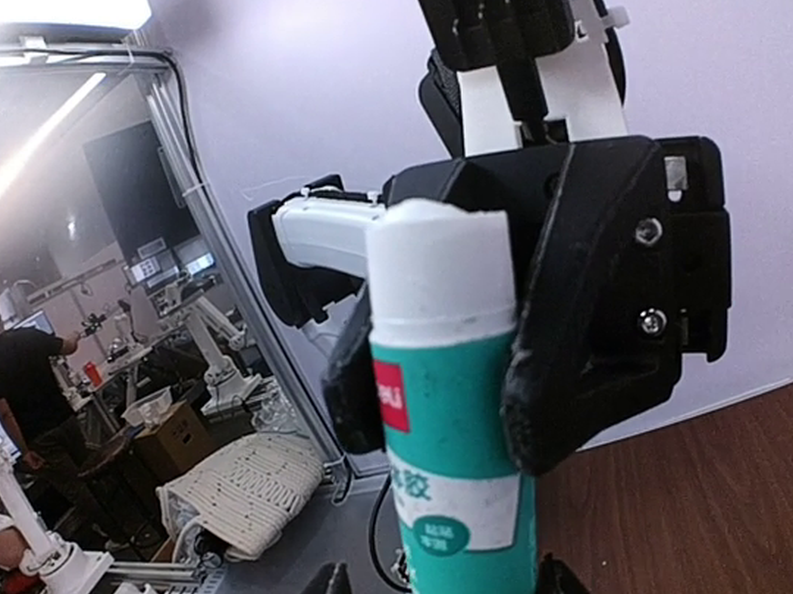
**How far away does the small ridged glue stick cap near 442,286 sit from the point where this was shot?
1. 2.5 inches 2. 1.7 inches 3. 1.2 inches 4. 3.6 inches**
1

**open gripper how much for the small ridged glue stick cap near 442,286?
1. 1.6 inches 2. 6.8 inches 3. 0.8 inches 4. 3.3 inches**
3

